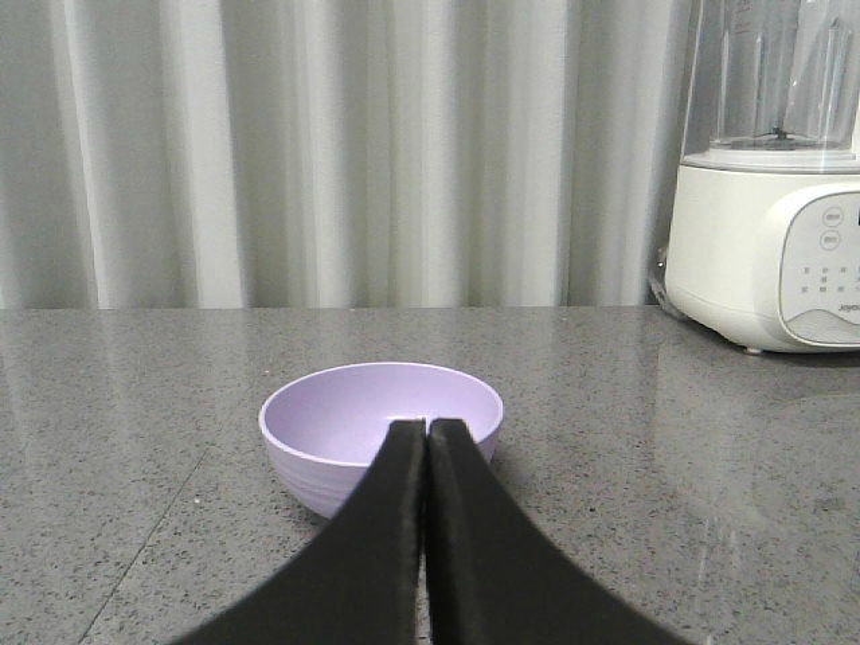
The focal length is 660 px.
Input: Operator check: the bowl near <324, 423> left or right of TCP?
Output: left
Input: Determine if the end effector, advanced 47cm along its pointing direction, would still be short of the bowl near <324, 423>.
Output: no
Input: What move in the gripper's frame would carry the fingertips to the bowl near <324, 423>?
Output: left by 6.2cm / down by 14.4cm / forward by 24.9cm
